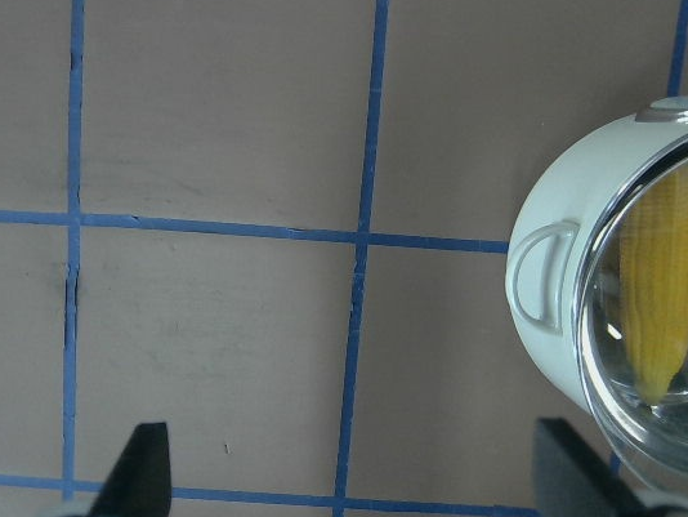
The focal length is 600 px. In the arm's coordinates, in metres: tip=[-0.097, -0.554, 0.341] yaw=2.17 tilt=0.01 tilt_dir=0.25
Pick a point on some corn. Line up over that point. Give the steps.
Corn: pixel (664, 227)
Going straight down, the gripper lands at: (316, 240)
Error right in the picture ≈ 0.232 m
Error up in the picture ≈ 0.023 m
Picture right, in the arm's axes = (cos(yaw), sin(yaw)) = (cos(2.17), sin(2.17)) = (-0.564, 0.826)
Picture up, in the arm's axes = (-sin(yaw), cos(yaw)) = (-0.826, -0.564)
Move = error right × picture right + error up × picture up = 0.232 × (-0.564, 0.826) + 0.023 × (-0.826, -0.564) = (-0.150, 0.179) m
New position = tip + move = (-0.097, -0.554) + (-0.150, 0.179) = (-0.247, -0.375) m
Distance to move = √((-0.150)² + 0.179²) = 0.234 m
Lined up before the move (within 0.02 m)? 0.234 ≥ 0.02, so no
